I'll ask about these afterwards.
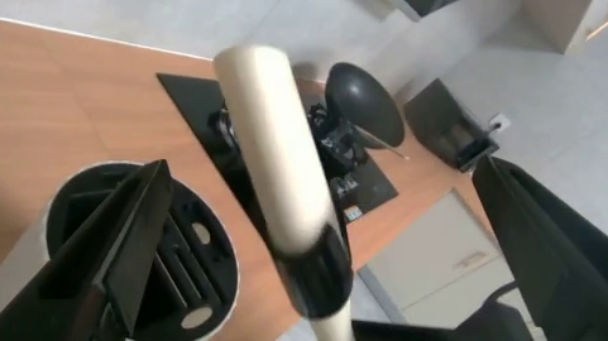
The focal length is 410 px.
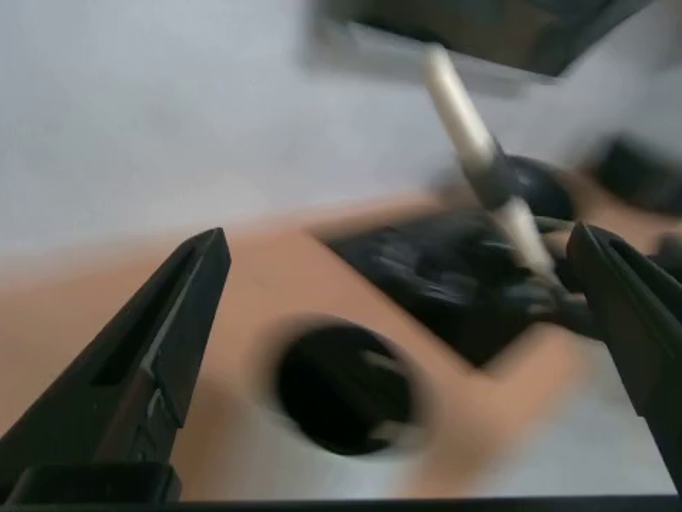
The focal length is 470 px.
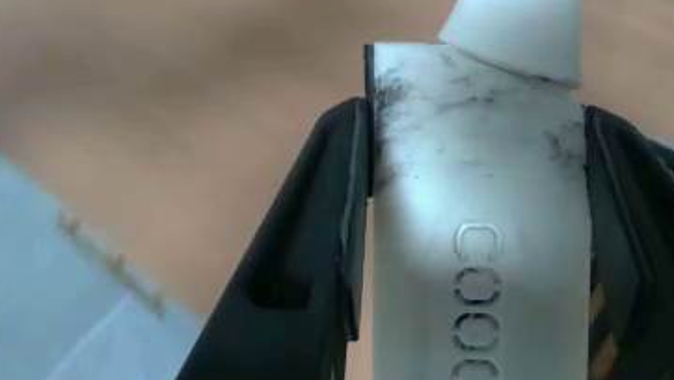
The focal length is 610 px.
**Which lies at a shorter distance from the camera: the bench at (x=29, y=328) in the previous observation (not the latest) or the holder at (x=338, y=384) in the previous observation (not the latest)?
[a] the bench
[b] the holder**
b

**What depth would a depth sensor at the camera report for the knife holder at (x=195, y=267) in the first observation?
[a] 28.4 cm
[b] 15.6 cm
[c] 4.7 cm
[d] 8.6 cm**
a

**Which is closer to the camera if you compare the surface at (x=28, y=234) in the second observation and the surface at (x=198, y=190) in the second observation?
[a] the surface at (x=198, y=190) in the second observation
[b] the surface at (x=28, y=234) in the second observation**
b

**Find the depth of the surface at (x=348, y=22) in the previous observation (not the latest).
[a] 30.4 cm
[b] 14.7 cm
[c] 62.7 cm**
c

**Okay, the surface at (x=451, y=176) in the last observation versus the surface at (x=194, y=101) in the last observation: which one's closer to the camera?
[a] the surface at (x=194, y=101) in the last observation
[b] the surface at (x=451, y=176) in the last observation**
b

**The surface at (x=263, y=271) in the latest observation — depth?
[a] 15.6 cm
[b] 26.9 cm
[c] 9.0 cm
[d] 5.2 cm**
c

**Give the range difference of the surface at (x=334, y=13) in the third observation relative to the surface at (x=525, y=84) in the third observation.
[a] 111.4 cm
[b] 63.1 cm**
b

